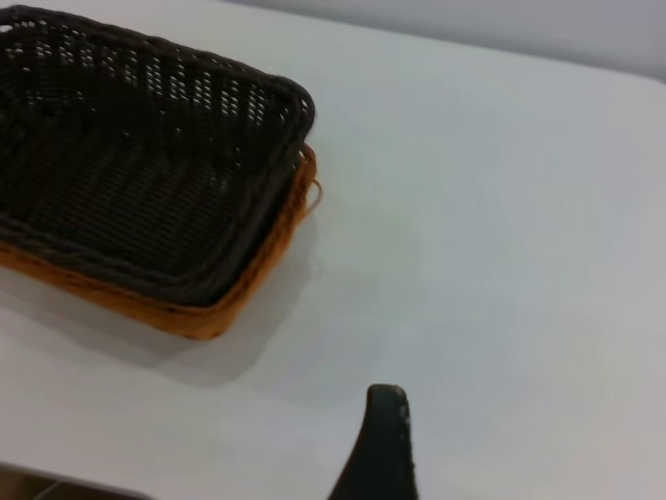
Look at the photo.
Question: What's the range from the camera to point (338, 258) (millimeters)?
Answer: 574

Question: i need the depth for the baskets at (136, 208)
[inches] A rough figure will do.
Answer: 23

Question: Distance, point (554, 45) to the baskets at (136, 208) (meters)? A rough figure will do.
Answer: 0.52

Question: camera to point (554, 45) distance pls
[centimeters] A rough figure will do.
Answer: 75

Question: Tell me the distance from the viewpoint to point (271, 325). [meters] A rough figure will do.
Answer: 0.53

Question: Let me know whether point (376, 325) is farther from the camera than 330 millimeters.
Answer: Yep

